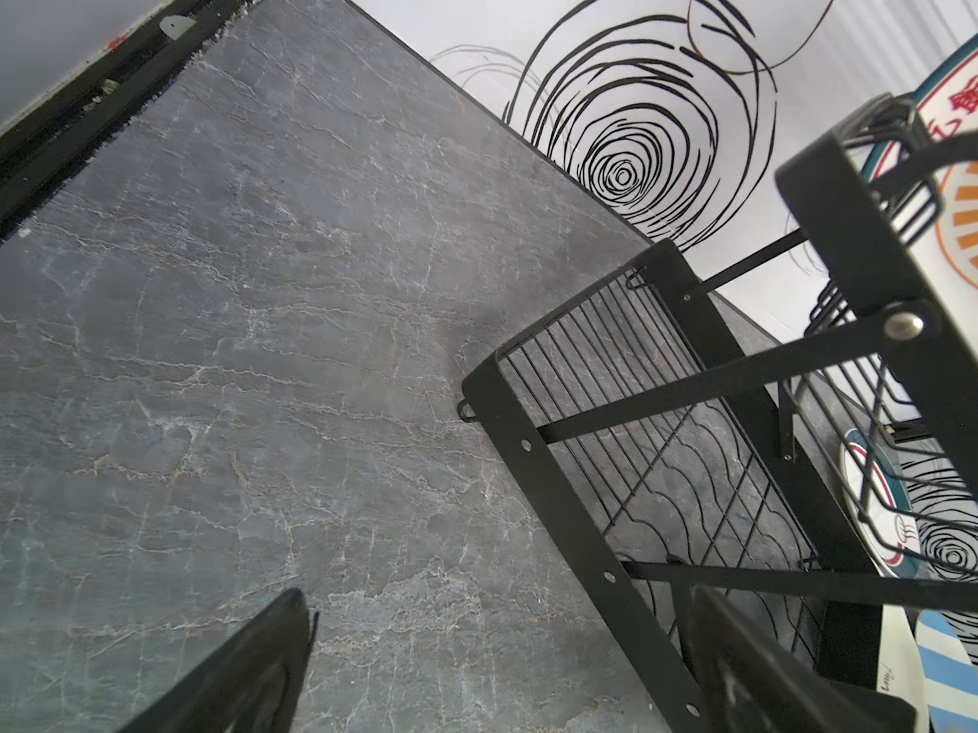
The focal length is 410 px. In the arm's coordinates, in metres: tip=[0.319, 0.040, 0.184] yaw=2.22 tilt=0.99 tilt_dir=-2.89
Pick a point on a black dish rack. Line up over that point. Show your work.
Black dish rack: pixel (704, 441)
Spot straight below the gripper: (340, 585)
Offset right in the image ≈ 0.333 m
Offset up in the image ≈ 0.115 m
Image right, in the arm's axes = (cos(yaw), sin(yaw)) = (cos(2.22), sin(2.22)) = (-0.605, 0.797)
Image up, in the arm's axes = (-sin(yaw), cos(yaw)) = (-0.797, -0.605)
Move = offset right * image right + offset up * image up = 0.333 * (-0.605, 0.797) + 0.115 * (-0.797, -0.605) = (-0.293, 0.196) m
Target = tip + move = (0.319, 0.040) + (-0.293, 0.196) = (0.026, 0.236) m
Length of the move = sqrt((-0.293)^2 + 0.196^2) = 0.353 m
Already lined up (within 0.02 m)? 0.353 >= 0.02, so no
